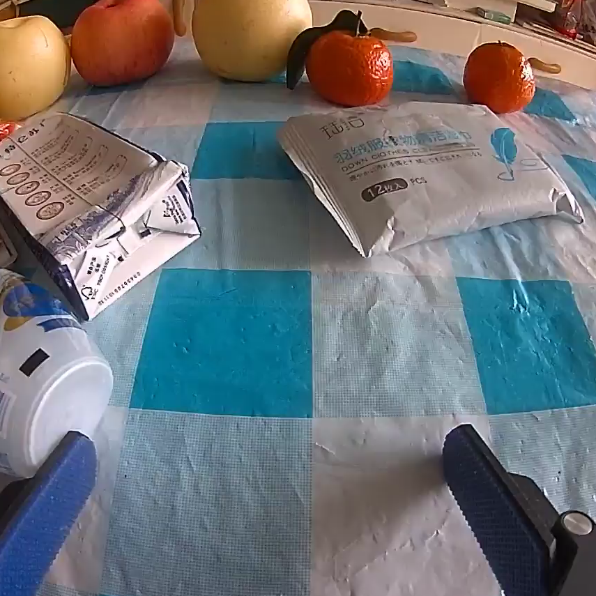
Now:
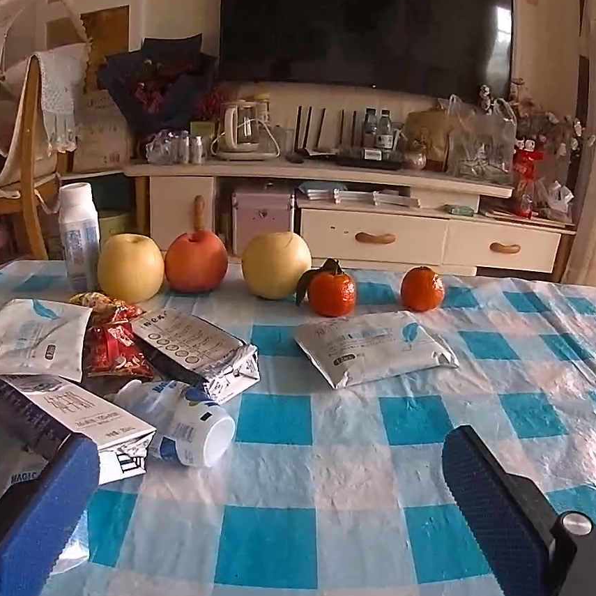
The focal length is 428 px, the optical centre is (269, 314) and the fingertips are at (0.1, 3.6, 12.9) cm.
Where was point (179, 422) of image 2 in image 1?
out of view
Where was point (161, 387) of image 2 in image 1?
out of view
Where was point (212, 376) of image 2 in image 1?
[74, 246]
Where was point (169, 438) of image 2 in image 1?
out of view
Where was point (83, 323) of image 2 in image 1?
out of view
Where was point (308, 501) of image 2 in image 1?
[294, 569]
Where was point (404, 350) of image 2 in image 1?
[502, 179]
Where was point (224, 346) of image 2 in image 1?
[122, 172]
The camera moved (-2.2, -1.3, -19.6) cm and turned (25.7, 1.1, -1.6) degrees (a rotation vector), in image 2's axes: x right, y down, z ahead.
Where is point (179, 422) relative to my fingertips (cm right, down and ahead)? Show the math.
Match in image 1: out of view, so can't triangulate
Depth ≈ 26.6 cm
Right of the camera ≈ -5.8 cm
Down from the camera ≈ 7.0 cm
From the fingertips = (right, down, depth) − fingertips = (-5.8, 7.0, 26.6) − (0.1, 3.6, 12.9) = (-5.9, 3.4, 13.7) cm
Would the fingertips close on that exact spot? no
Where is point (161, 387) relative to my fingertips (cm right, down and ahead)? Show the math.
Match in image 1: out of view, so can't triangulate
Depth ≈ 30.0 cm
Right of the camera ≈ -7.8 cm
Down from the camera ≈ 5.3 cm
From the fingertips = (right, down, depth) − fingertips = (-7.8, 5.3, 30.0) − (0.1, 3.6, 12.9) = (-7.9, 1.7, 17.1) cm
Would the fingertips close on that exact spot? no
